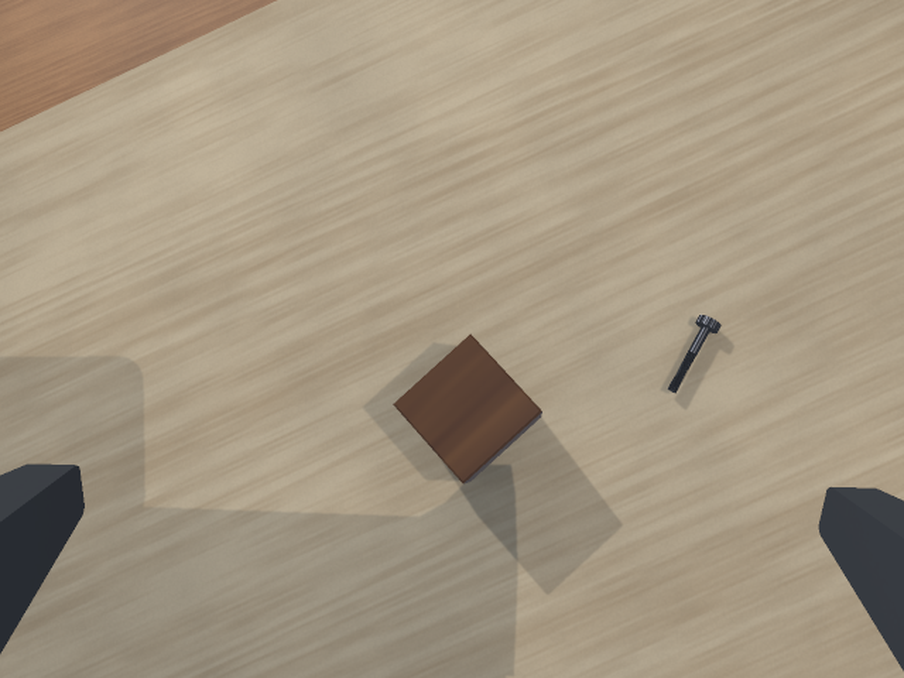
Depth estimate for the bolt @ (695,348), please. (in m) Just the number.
0.236
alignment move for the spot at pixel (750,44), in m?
0.100 right, 0.066 up
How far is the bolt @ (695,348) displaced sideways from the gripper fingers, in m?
0.075 right
